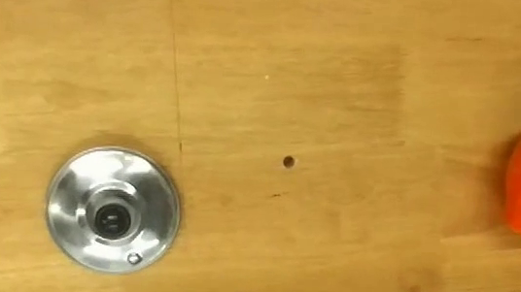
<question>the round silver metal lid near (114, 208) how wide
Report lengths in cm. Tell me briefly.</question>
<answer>Probably around 9.2 cm.</answer>
